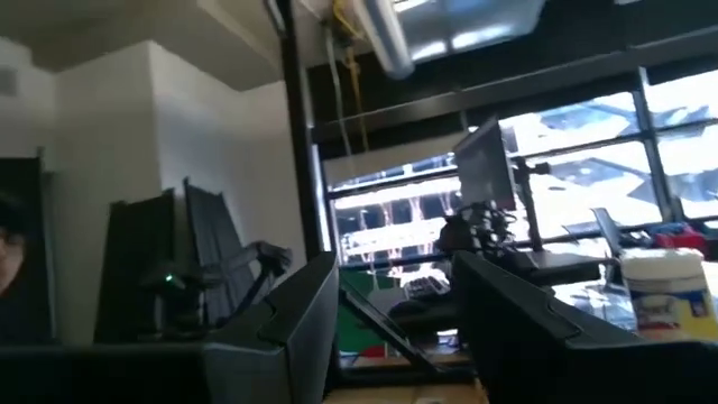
I need to know which of the spot at pixel (10, 94) and the spot at pixel (600, 145) is farther from the camera.
the spot at pixel (600, 145)
Not the pixel distance, the real one: how far is the spot at pixel (513, 44) from the spot at pixel (431, 75), in meters?
0.82 meters
I want to know how far the spot at pixel (406, 233) is from the camera. (in meters)
3.65 meters
Camera-wise, the spot at pixel (431, 75) or the spot at pixel (166, 136), which is closer?
the spot at pixel (166, 136)
The spot at pixel (452, 315) or the spot at pixel (513, 44), farther from camera?
the spot at pixel (513, 44)
Let me check the distance from the spot at pixel (452, 315) to the spot at pixel (600, 145). (in meters)
3.11 meters
How far apart are the spot at pixel (10, 94) and the spot at pixel (406, 233) in real space, point to point, in meters?
3.41 meters
